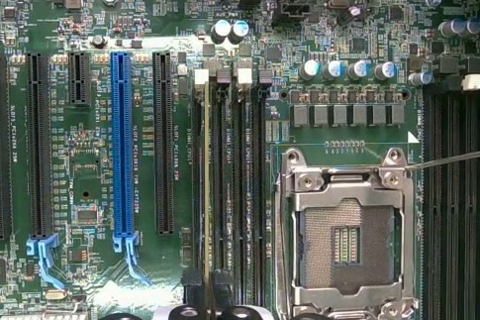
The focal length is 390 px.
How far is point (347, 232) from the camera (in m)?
0.205
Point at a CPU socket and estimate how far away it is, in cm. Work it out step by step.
Pixel: (344, 236)
Edge pixels: (274, 243), (413, 242)
Apparent size = sqrt((413 - 274)^2 + (243 - 242)^2) = 139 px
Physical size ≈ 7.6 cm
Distance = focal length * physical size / apparent size = 390 * 7.6 / 139 = 21.3 cm
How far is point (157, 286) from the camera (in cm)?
20.1
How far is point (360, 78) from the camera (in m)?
0.205
